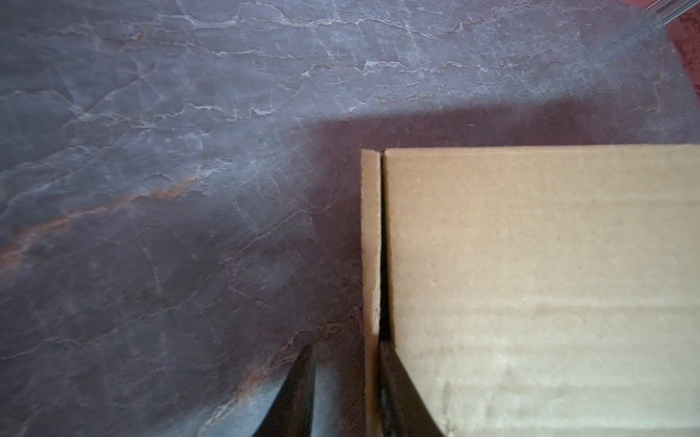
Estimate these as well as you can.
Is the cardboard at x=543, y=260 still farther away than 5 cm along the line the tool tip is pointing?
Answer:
No.
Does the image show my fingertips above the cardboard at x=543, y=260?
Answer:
No.
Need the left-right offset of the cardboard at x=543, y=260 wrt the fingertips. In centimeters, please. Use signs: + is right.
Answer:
8.5
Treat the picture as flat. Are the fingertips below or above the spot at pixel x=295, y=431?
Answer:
Above.
